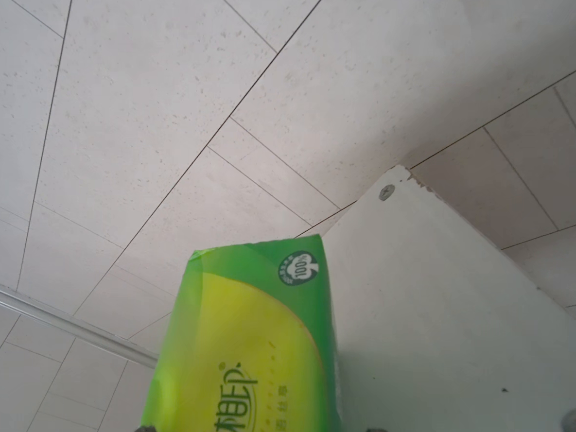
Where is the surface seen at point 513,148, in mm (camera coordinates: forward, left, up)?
(246, -153, 41)

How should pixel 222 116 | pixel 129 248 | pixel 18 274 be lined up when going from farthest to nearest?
pixel 18 274 > pixel 129 248 > pixel 222 116

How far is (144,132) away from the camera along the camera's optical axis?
0.28m

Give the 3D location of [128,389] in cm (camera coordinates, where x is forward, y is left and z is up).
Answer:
(73.2, 39.3, -39.7)

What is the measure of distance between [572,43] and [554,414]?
0.18 metres

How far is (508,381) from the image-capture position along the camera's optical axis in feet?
0.41

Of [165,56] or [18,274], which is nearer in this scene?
[165,56]

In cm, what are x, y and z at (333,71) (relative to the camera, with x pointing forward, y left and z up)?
(22.5, -2.8, 8.6)

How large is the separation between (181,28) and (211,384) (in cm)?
20.7

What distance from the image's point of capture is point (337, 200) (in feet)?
1.01

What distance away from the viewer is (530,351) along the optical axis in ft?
0.41

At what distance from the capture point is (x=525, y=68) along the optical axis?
0.21 m

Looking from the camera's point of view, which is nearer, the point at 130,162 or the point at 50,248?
the point at 130,162

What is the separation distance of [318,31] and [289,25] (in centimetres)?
1.8

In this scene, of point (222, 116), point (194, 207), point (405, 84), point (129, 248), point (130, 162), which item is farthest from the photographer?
point (129, 248)

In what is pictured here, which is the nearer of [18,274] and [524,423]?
[524,423]

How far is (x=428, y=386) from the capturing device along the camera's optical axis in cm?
14.6

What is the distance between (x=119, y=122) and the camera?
278 millimetres

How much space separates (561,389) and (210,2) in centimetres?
24.1

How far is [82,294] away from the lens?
1.905 ft

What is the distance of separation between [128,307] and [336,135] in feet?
1.73

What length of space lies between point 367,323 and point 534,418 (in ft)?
0.28

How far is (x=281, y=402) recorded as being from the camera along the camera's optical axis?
8.9 cm
